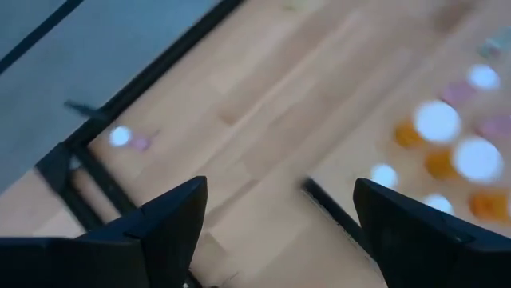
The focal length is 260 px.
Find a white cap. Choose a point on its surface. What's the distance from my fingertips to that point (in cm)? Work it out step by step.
Where the fingertips would meet: pixel (281, 192), depth ≈ 11.0 cm
White cap: pixel (437, 120), depth ≈ 28.3 cm
Ahead = object depth - fingertip depth = 28.3 - 11.0 = 17.3 cm
Right of the fingertips ≈ 18.8 cm
Down from the fingertips ≈ -4.8 cm
Straight-line distance = sqrt(ahead^2 + right^2 + down^2) = sqrt(17.3^2 + 18.8^2 + (-4.8)^2) = 26.0 cm
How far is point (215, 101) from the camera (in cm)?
41.8
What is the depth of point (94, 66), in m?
1.323
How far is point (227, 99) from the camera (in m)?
0.418
